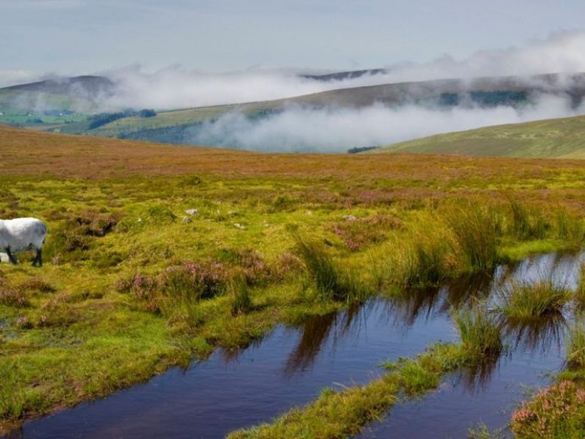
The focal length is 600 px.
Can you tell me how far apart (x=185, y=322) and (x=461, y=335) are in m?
6.36

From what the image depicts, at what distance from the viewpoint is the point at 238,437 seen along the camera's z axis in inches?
368

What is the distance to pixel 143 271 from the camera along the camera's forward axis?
60.3 ft

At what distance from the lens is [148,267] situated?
1897cm

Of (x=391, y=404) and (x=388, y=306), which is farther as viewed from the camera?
(x=388, y=306)

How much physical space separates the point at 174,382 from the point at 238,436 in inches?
105

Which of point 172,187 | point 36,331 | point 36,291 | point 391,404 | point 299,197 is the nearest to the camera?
point 391,404

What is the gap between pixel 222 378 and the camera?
38.7 feet

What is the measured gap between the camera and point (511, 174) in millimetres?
59125

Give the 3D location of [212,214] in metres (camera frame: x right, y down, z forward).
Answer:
(-3.46, -0.21, 25.73)

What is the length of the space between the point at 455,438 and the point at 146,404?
5.36 metres

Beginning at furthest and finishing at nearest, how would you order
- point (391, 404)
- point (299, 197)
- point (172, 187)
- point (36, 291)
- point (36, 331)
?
point (172, 187) > point (299, 197) > point (36, 291) > point (36, 331) > point (391, 404)

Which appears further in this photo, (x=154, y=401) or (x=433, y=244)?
(x=433, y=244)

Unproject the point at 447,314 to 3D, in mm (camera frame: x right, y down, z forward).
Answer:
(4134, 2517, 15898)

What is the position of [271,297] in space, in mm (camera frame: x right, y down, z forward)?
(-570, 2149, 16531)

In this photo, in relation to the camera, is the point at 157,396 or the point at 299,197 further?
the point at 299,197

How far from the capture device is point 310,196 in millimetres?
37656

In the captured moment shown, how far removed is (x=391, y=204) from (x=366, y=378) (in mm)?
23513

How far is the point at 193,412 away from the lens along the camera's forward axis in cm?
1038

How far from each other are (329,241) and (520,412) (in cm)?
1352

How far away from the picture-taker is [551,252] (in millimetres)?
23219

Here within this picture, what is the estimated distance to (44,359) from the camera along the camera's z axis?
12156 millimetres

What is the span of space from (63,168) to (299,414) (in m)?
69.0
